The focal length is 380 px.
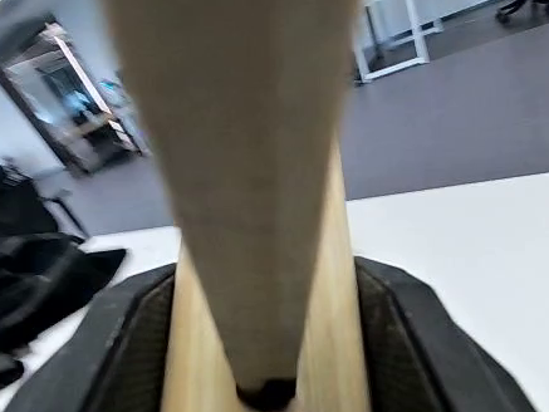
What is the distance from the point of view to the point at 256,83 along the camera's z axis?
0.032 metres

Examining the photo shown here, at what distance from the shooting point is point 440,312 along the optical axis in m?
0.065

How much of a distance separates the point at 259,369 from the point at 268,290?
0.072 feet

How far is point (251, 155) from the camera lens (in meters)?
0.036

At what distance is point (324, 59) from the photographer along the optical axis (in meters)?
0.032

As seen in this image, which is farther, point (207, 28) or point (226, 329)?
point (226, 329)

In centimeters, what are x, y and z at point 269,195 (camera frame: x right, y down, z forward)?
(-0.1, -0.1, 3.8)

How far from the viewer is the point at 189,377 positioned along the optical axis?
2.81 inches

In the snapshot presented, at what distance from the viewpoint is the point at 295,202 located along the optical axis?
0.039 metres

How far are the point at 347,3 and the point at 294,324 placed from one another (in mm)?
40

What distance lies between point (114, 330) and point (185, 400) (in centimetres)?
2.0

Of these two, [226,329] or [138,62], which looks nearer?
[138,62]

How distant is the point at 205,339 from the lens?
74mm

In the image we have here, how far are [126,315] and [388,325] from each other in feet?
0.155

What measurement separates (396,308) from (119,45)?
5.7 cm

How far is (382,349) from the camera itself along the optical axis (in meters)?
0.069

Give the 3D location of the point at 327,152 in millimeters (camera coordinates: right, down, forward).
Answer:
(5, -5, 38)

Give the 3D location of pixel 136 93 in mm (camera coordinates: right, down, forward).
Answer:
(-13, -10, 36)

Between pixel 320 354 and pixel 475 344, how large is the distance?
2.7 cm

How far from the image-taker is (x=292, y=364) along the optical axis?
0.062 m
